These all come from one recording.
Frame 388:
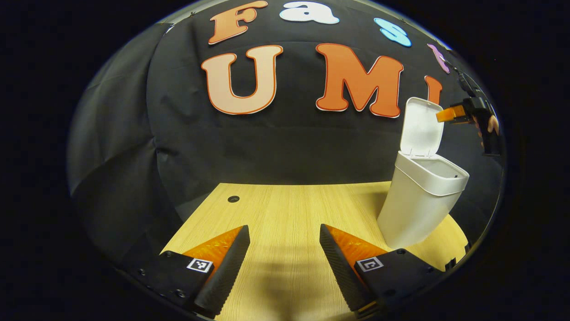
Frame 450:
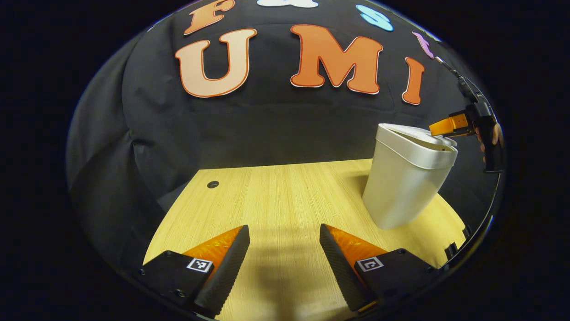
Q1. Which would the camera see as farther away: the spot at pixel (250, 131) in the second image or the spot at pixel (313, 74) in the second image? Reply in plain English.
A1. The spot at pixel (250, 131) in the second image lies farther out.

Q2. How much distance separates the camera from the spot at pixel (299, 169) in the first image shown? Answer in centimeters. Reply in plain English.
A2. Around 60.3 cm.

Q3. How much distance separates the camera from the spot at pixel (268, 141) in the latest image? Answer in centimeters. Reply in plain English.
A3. About 56.1 cm.

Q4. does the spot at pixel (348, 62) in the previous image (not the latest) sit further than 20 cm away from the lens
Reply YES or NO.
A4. YES

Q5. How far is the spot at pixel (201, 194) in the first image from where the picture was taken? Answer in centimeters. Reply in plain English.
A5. Looks like 63.3 cm.

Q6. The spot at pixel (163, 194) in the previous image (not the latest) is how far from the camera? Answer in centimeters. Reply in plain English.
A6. Depth: 48.0 cm.

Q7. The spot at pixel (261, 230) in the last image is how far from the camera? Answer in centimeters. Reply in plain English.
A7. Looks like 34.9 cm.

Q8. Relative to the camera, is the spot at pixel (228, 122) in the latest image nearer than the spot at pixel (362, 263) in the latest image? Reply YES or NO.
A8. NO

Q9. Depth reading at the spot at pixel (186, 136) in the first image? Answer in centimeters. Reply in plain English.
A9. Roughly 52.2 cm from the viewpoint.

